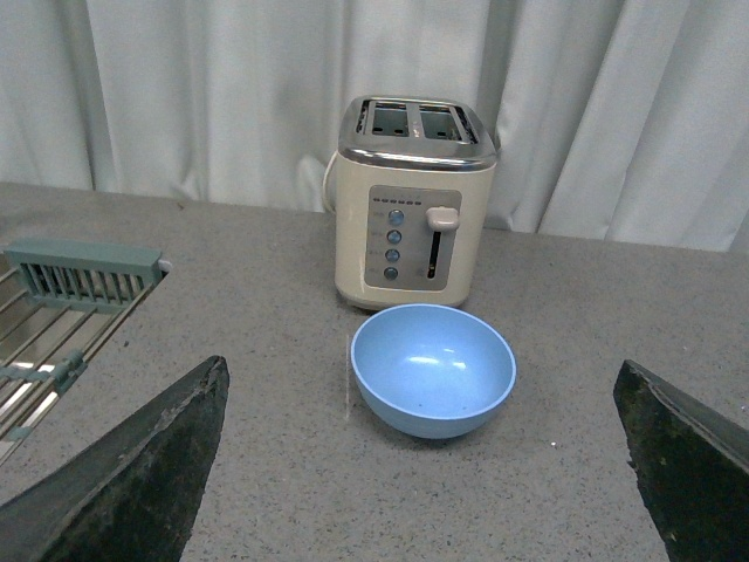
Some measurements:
> Range to the blue bowl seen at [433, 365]? Report lengths in inches. Reply in plain English.
Close to 17.3 inches.
> What's the horizontal offset of the blue bowl from the tool tip in this view? Report lengths in inches. Reply in plain English.
1.8 inches to the right to line up with the blue bowl.
